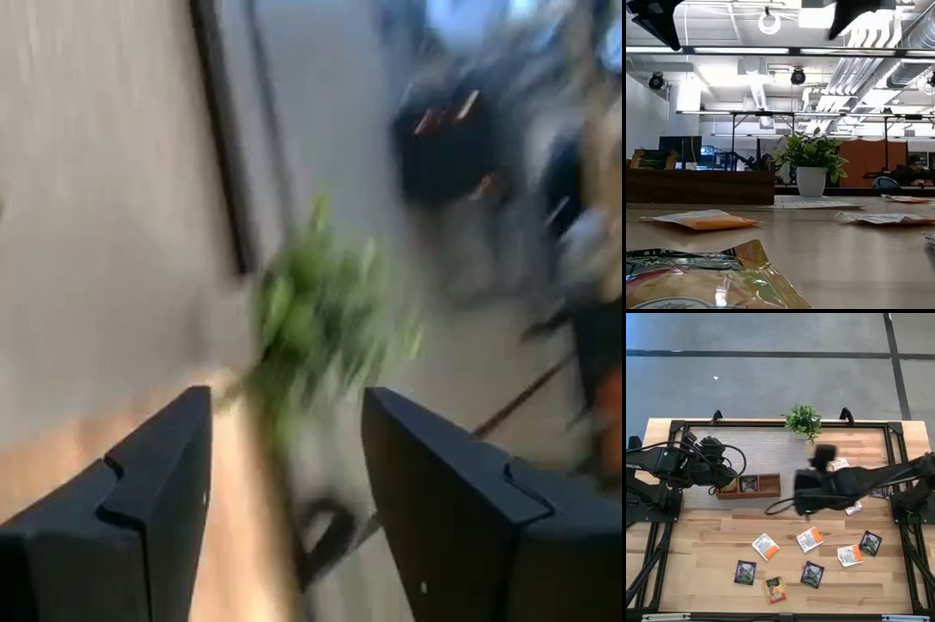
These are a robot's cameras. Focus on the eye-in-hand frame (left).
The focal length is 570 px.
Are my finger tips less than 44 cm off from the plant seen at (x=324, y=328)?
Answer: Yes.
